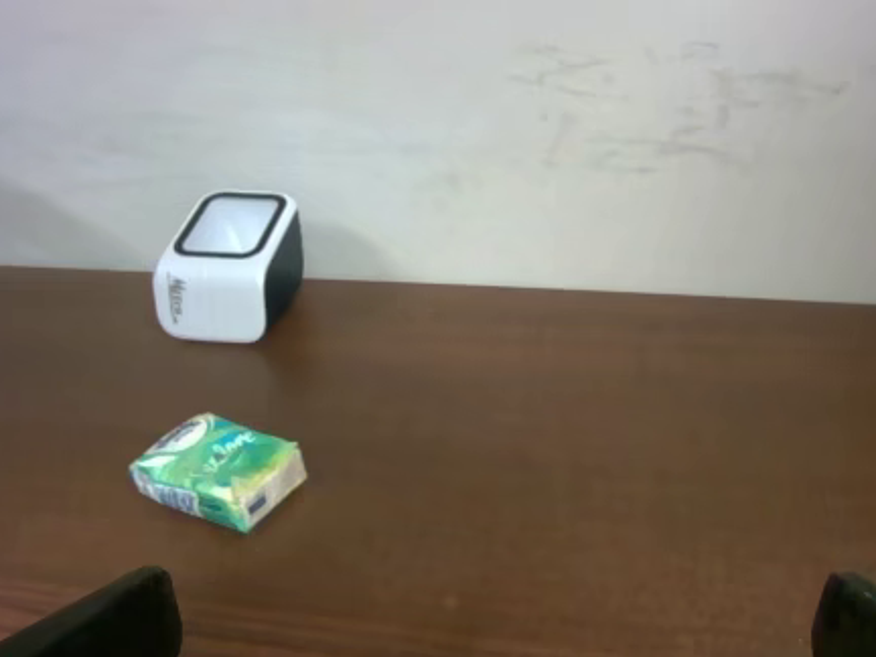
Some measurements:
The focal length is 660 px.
Let me know whether the green-and-white Kleenex tissue pack exceeds 7 cm in width.

Nope

Please report the distance between the lens and the green-and-white Kleenex tissue pack. Tell me briefly.

Its depth is about 34.6 cm.

how long the green-and-white Kleenex tissue pack is? Tell me briefly.

Somewhere around 8.1 cm.

